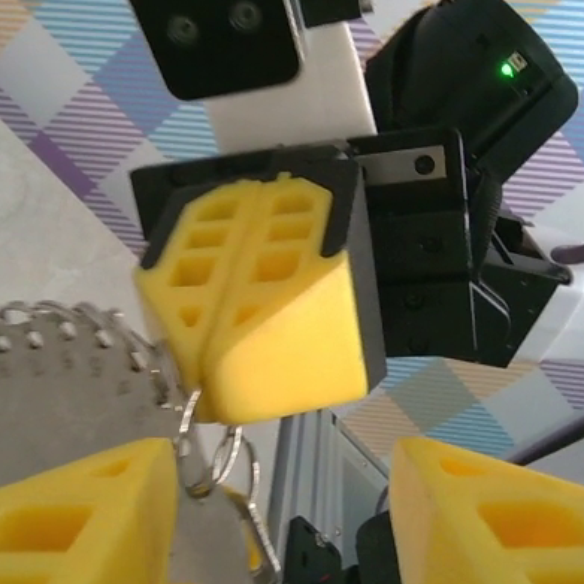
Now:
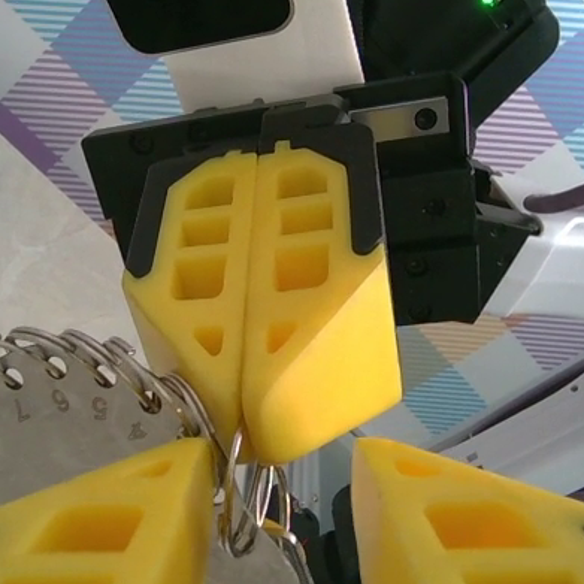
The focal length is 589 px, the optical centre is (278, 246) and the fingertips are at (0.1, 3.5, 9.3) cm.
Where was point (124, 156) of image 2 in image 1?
[164, 187]
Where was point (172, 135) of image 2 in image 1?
[204, 170]
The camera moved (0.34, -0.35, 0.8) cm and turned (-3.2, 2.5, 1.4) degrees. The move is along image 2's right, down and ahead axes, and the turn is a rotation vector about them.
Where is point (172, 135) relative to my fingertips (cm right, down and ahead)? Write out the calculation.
In image 1: (204, 170)
Lens distortion: small
Corrected for the turn = (204, 170) rotated by (3.2, -2.5, -1.4) degrees = (175, 138)
Disparity in x = 175 - 172 = 3 px, too small to triangulate
Depth by eye ~ 15.1 cm
Right of the camera = (x - centre x) * depth / focal length = (172 - 278) * 15.1 / 589 = -2.7 cm
Down from the camera = (y - centre y) * depth / focal length = (135 - 246) * 15.1 / 589 = -2.8 cm
Offset = (right, down, depth) - fingertips = (-2.7, -2.8, 15.1) - (0.1, 3.5, 9.3) = (-2.8, -6.3, 5.8) cm
Between the fingers? no
